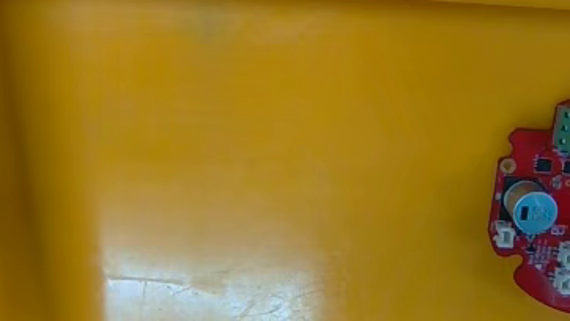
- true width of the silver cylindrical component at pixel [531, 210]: 0.020 m
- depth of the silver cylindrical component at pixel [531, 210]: 0.227 m
